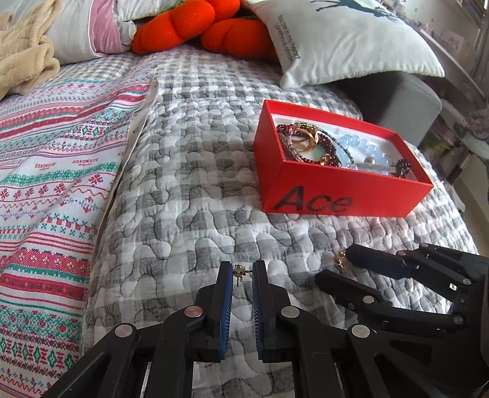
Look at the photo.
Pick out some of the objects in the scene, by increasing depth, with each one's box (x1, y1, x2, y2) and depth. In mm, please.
- red box: [254, 100, 433, 217]; 167 mm
- light blue bead bracelet: [338, 134, 389, 166]; 212 mm
- white pillow: [252, 0, 444, 88]; 344 mm
- gray cushion: [335, 72, 442, 146]; 355 mm
- orange plush toy: [132, 0, 278, 62]; 460 mm

